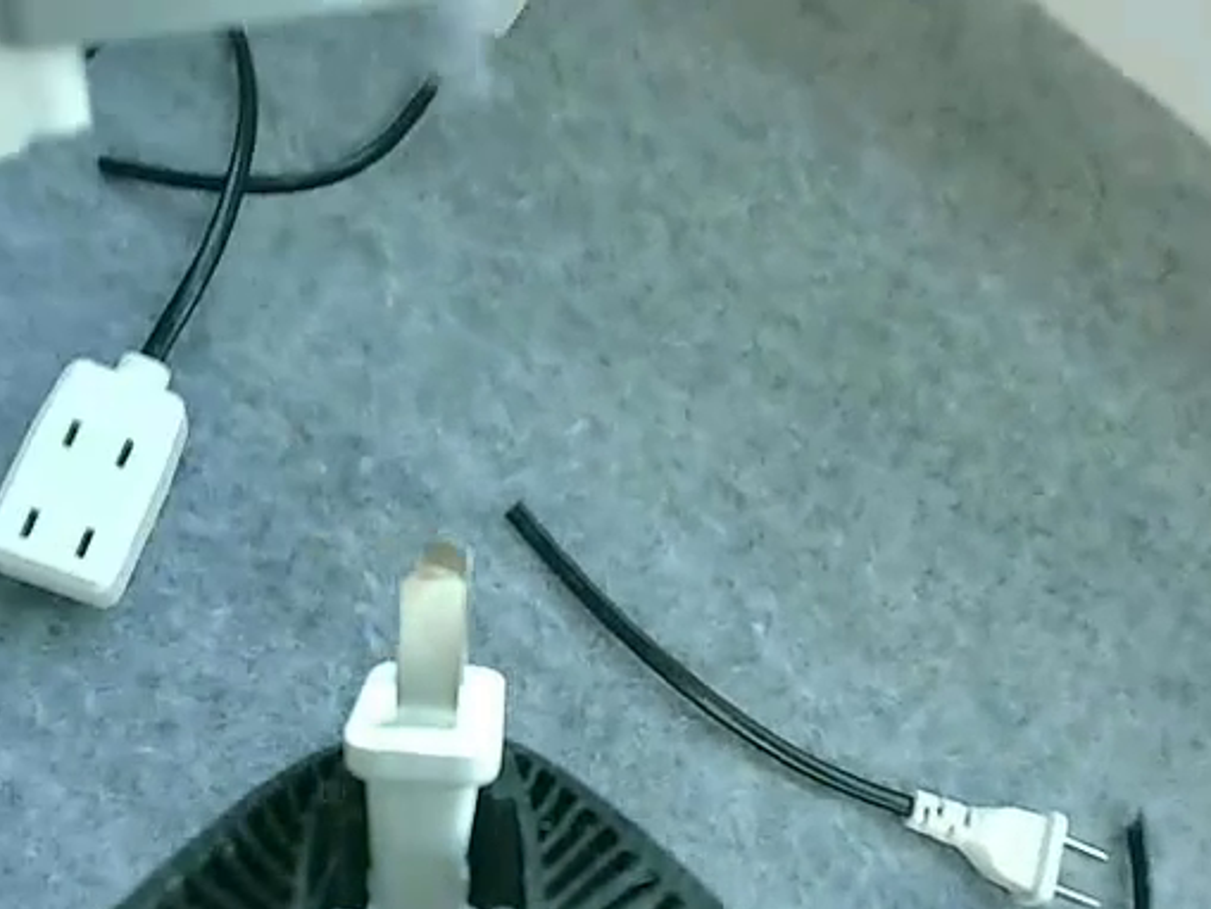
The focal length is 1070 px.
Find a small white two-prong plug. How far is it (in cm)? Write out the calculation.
Position in the image: (1017, 845)
Opposite edges: (999, 886), (1012, 808)
Span in the image = √((1012 - 999)² + (886 - 808)²) = 79 px
Physical span ≈ 1.9 cm
Distance from the camera = focal length × physical span / span in the image = 1070 × 1.9 / 79 = 25.7 cm
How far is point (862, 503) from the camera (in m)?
0.301
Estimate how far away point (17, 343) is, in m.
0.260
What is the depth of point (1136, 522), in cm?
31.9
